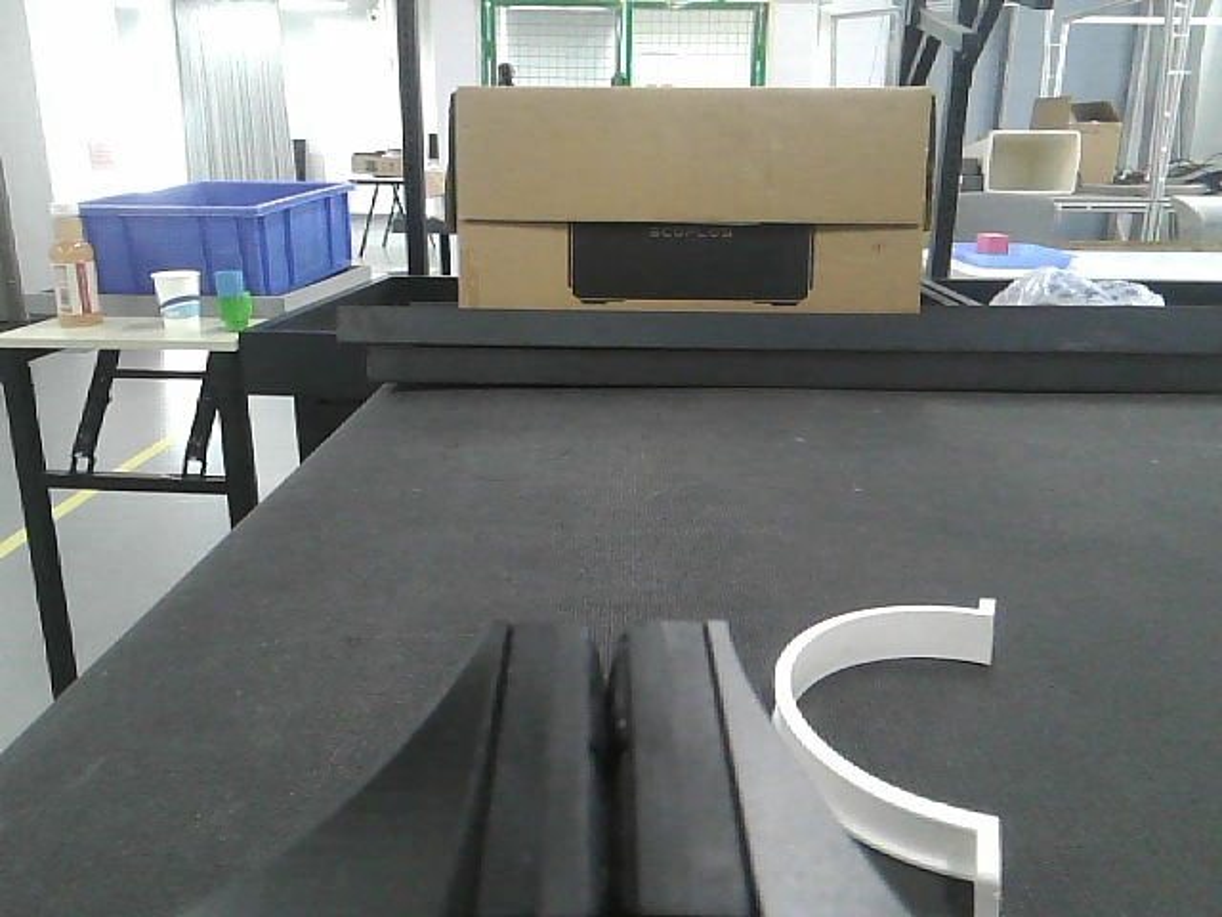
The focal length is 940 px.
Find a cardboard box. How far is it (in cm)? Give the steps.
Pixel: (604, 199)
Opposite edges: (455, 200), (925, 200)
Size in pixels = 925 - 455 = 470 px
True size ≈ 46.2 cm
Distance = focal length · true size / size in pixels = 940 · 46.2 / 470 = 92.4 cm
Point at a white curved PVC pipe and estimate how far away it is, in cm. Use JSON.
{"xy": [944, 839], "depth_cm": 31.0}
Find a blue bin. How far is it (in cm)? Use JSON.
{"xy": [281, 234], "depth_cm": 150.5}
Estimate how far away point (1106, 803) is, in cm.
35.1
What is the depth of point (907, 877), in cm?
31.5
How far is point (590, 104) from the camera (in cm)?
89.9
